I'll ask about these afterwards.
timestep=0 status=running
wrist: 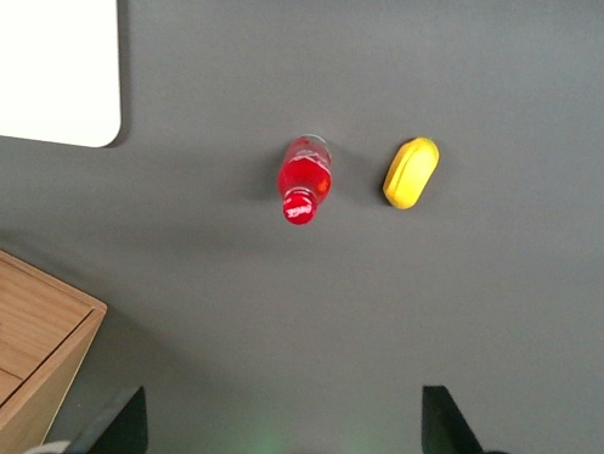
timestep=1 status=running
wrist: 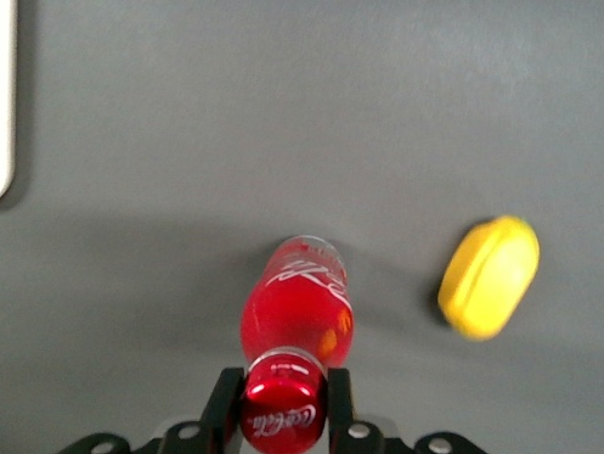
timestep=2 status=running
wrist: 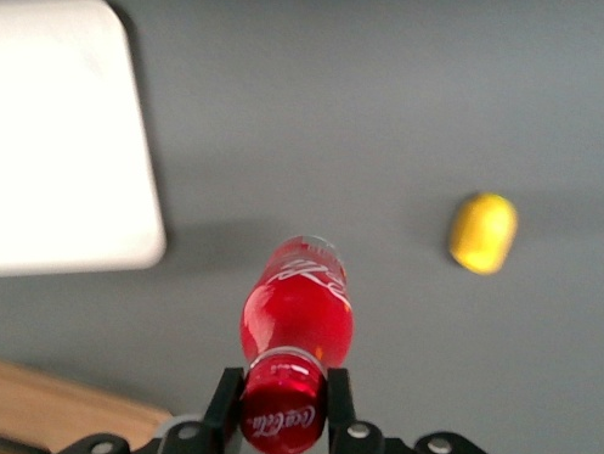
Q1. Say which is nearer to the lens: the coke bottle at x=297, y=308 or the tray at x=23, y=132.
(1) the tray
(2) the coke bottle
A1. 2

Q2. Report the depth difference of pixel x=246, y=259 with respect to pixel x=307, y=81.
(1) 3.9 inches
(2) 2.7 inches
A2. 2

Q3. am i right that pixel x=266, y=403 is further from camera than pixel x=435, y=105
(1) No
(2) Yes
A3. 1

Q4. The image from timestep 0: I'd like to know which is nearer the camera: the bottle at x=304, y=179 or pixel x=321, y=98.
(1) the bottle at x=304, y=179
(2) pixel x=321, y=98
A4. 1

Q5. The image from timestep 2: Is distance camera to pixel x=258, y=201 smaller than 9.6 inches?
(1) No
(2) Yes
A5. 1

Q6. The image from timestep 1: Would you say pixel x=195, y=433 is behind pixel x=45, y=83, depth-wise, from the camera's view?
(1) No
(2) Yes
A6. 1

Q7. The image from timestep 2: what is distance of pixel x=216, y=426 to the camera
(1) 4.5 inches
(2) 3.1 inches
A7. 1

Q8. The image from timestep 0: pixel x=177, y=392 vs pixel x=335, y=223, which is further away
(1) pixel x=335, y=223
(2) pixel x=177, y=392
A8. 2

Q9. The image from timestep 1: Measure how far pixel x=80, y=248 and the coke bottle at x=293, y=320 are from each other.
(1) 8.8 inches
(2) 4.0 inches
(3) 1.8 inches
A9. 1

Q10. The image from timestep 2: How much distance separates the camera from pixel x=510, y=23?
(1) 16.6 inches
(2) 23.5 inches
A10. 1

